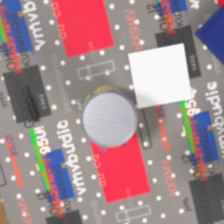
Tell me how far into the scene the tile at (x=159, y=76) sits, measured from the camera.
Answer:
The tile at (x=159, y=76) sits about 48.2 centimetres away.
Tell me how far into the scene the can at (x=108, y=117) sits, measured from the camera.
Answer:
The can at (x=108, y=117) sits about 36.4 centimetres away.
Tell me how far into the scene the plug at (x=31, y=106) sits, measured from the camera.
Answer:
The plug at (x=31, y=106) sits about 47.0 centimetres away.
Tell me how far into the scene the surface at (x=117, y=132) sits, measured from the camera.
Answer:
The surface at (x=117, y=132) sits about 36.7 centimetres away.
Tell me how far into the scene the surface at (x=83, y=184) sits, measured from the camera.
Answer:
The surface at (x=83, y=184) sits about 49.8 centimetres away.
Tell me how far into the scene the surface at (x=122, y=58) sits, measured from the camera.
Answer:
The surface at (x=122, y=58) sits about 47.8 centimetres away.
